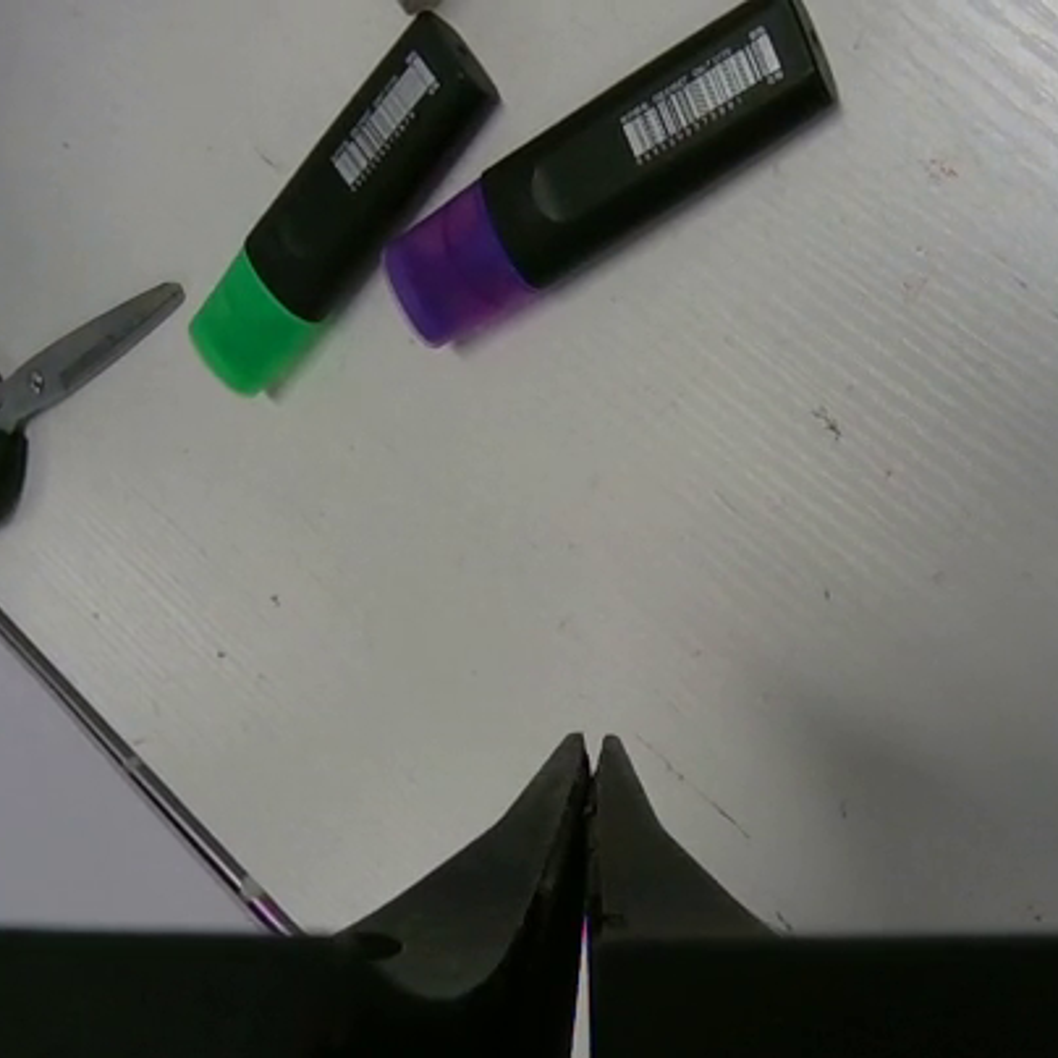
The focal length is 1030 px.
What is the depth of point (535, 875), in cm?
9.4
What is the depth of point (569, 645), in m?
0.26
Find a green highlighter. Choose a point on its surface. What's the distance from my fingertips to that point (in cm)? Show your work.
Where the fingertips would meet: pixel (591, 758), depth ~ 14.9 cm
Green highlighter: pixel (428, 98), depth ~ 22.3 cm
Ahead = object depth - fingertip depth = 22.3 - 14.9 = 7.4 cm
Right of the fingertips ~ -3.9 cm
Down from the fingertips ~ -13.6 cm
Distance = sqrt(ahead**2 + right**2 + down**2) = sqrt(7.4**2 + (-3.9)**2 + (-13.6)**2) = 16.0 cm
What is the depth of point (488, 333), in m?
0.25
